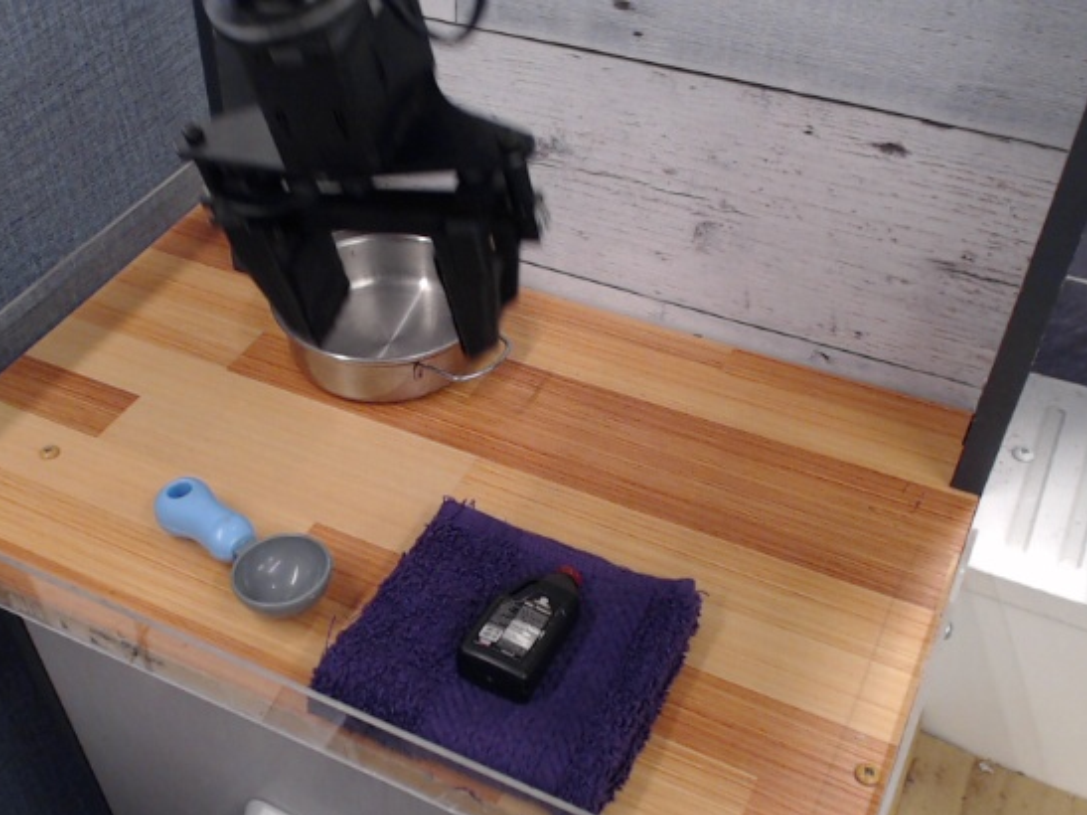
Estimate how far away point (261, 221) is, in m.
0.331
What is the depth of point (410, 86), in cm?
31.5
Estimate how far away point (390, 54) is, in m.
0.302
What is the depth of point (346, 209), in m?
0.327
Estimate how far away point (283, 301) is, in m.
0.353
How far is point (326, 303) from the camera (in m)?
0.368
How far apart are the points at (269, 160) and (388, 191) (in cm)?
3.3
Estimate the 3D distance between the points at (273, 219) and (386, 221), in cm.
3.3
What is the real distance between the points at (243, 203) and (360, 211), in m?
0.033
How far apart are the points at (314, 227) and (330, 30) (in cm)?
7.3
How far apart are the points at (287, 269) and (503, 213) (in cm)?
7.0
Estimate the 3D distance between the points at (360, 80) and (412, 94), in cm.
3.0
